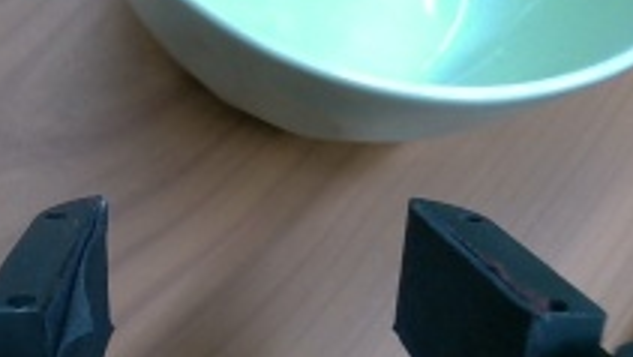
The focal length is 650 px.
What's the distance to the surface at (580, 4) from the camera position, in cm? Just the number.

15.1

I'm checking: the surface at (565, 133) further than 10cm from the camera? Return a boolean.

true

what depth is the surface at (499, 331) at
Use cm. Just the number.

8.1

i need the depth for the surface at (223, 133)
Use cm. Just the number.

15.7

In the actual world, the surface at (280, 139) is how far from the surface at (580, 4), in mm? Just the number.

69

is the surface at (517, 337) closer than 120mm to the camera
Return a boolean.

true

